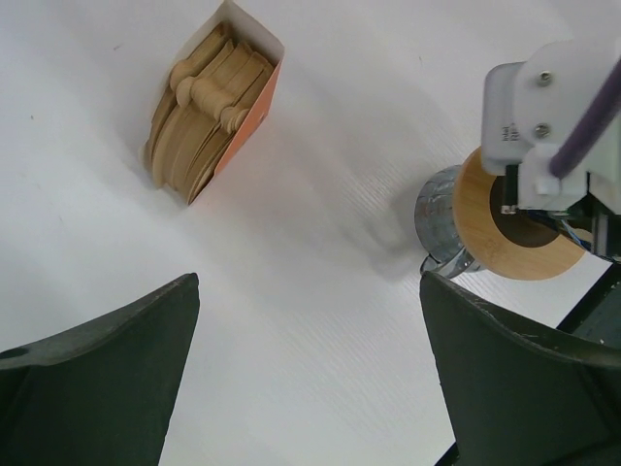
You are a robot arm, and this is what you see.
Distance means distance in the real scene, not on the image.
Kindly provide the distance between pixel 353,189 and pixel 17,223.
around 0.320 metres
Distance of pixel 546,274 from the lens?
around 0.294 metres
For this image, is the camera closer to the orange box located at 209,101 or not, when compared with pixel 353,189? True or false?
true
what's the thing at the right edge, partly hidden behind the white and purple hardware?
It looks like a shiny metallic cup or mug with a tan, round top.
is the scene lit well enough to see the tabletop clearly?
Yes, fairly even, soft lighting.
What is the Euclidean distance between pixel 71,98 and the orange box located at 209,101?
around 0.188 metres
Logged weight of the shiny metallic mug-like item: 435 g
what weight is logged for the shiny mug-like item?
Its logged weight is 435 g.
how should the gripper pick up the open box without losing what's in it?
Grip it gently by the sides and keep it level so the wooden pieces don't slide out.
